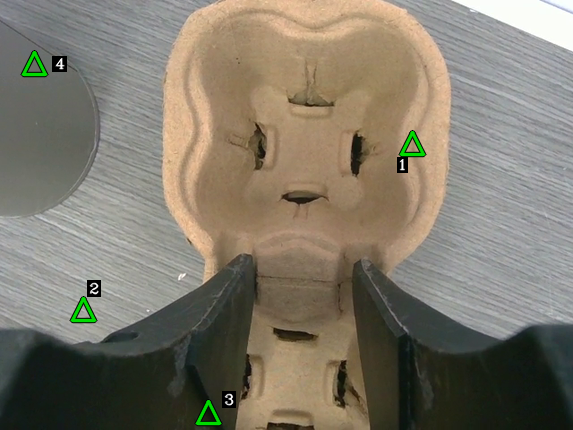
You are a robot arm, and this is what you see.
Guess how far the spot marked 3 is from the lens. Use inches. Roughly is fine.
3 inches.
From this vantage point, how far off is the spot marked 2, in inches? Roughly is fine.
9 inches.
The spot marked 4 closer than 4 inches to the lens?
Nope.
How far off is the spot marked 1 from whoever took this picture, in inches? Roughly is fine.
6 inches.
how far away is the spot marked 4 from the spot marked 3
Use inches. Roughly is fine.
7 inches.
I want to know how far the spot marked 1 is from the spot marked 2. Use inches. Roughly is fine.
8 inches.
